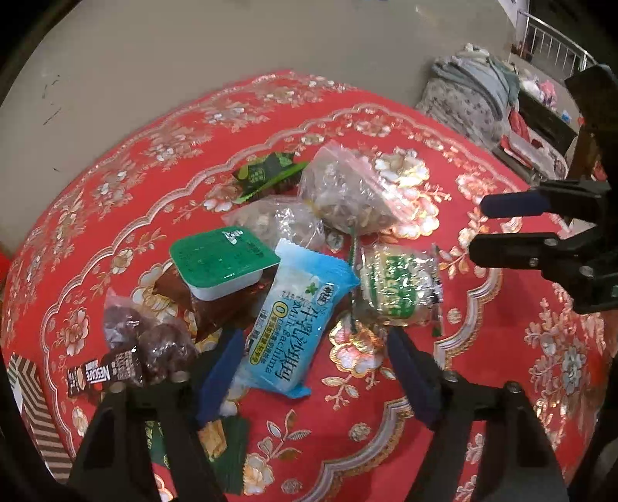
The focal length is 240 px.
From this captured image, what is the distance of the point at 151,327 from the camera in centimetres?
9.6

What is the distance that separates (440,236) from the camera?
0.174 m

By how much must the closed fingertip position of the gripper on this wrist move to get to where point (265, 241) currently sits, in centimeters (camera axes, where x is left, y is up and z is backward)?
(2.9, 4.9, -1.0)

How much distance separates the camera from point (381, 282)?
5.03 inches

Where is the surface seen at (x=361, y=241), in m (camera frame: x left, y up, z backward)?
(-0.034, 0.017, -0.168)

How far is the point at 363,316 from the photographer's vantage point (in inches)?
5.31

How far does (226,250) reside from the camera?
4.88 inches

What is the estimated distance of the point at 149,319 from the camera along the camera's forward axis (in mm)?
100

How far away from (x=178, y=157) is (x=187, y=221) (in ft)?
0.421

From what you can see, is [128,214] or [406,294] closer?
[406,294]

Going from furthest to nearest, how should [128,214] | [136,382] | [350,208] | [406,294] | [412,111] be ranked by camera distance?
1. [412,111]
2. [128,214]
3. [350,208]
4. [406,294]
5. [136,382]

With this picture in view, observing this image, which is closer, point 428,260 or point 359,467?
point 359,467

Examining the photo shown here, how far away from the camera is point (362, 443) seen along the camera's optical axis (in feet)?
0.338

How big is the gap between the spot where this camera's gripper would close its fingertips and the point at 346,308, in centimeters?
2.6

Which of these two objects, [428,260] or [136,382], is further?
[428,260]

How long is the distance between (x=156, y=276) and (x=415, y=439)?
0.213 metres

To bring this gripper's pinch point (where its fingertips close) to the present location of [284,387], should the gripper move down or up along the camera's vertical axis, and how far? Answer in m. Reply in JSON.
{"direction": "down", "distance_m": 0.025}

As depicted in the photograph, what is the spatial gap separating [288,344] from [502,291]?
171 millimetres

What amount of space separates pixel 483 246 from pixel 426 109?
1.143 meters

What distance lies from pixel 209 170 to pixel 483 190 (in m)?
0.302

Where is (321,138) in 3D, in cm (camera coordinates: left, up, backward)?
(-0.8, 14.6, -24.5)

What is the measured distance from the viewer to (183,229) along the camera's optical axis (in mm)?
179

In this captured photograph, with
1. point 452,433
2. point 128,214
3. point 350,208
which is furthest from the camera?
point 128,214

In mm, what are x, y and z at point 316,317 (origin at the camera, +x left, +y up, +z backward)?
(-1, -25, -112)

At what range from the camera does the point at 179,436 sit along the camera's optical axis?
0.046 metres

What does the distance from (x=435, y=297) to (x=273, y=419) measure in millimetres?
116

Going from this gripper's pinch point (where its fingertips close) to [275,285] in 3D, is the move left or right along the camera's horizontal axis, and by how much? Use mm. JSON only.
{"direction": "left", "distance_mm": 20}
